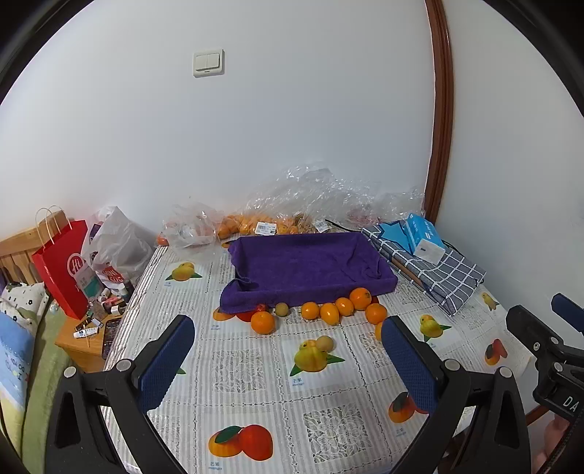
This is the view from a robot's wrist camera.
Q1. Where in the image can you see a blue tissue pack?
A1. <423, 237>

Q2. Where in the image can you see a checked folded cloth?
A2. <438, 270>

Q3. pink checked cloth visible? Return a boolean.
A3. false

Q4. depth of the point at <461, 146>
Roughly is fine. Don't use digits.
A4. five hundred fifty millimetres

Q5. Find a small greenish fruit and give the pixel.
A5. <282, 309>

